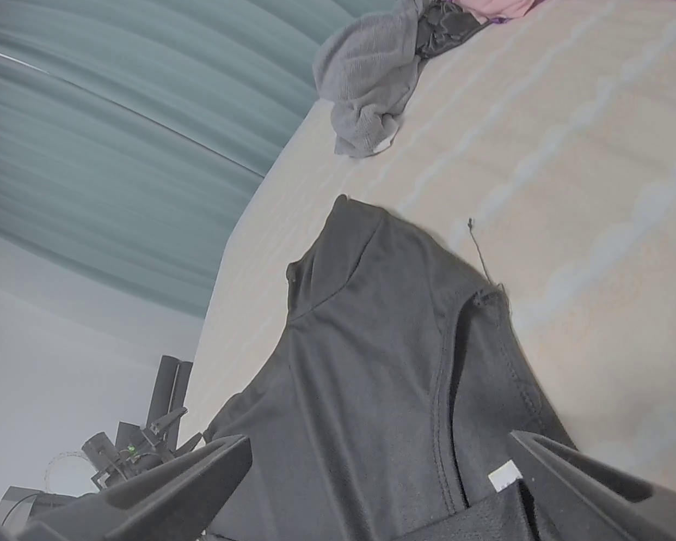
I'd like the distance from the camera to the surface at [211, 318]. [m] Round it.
Estimated at 0.99 m.
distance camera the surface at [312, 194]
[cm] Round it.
Approximately 50 cm.
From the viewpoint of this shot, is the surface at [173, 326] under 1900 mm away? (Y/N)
N
